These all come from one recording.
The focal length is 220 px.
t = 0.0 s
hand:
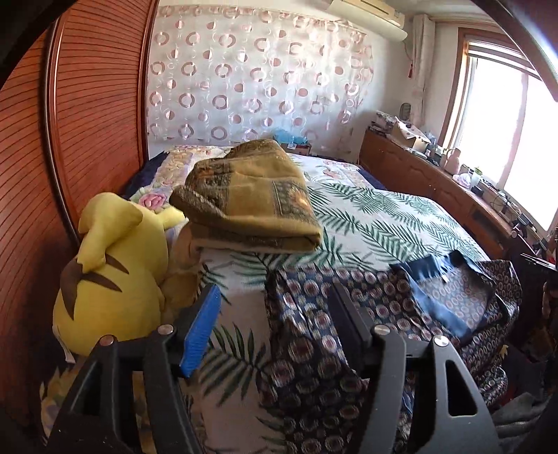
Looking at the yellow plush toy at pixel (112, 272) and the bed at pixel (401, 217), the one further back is the bed.
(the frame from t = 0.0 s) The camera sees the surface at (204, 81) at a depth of 149.0cm.
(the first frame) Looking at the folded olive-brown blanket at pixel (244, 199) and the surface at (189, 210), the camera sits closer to the surface at (189, 210).
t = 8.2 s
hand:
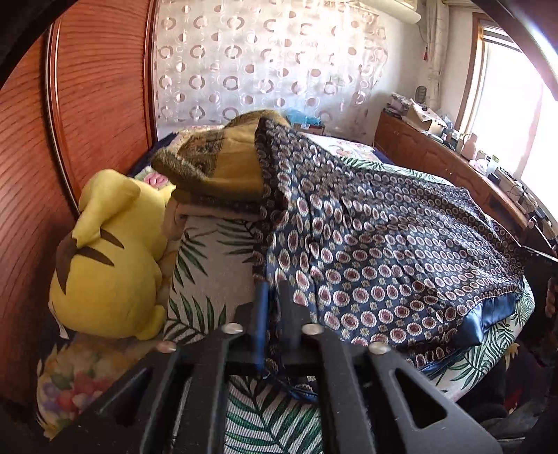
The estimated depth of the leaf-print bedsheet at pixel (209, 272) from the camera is 18.5cm.
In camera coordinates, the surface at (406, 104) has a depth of 145.2cm.
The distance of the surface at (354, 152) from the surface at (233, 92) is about 121.7cm.
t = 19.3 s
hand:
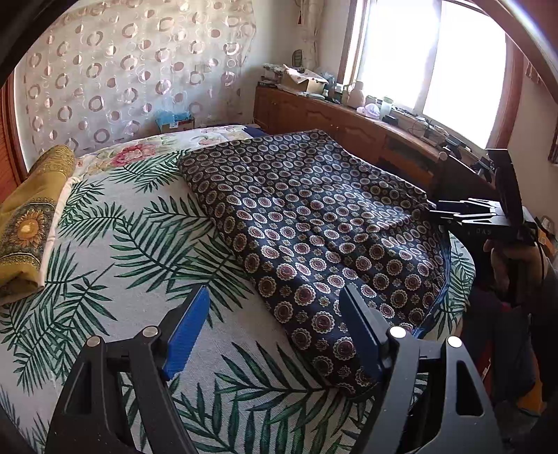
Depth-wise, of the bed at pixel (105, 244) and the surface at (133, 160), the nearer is the bed at pixel (105, 244).
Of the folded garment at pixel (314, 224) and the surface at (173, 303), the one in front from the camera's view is the surface at (173, 303).
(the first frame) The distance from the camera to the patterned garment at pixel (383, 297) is 20.8cm.
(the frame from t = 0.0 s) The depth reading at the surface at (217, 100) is 163.0cm.
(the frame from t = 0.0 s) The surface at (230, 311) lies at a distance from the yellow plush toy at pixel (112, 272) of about 25.8cm.
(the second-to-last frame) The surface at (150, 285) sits 35.8cm from the camera.
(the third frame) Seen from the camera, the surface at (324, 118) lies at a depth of 137.0cm.
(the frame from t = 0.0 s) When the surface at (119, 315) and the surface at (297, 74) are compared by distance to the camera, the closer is the surface at (119, 315).
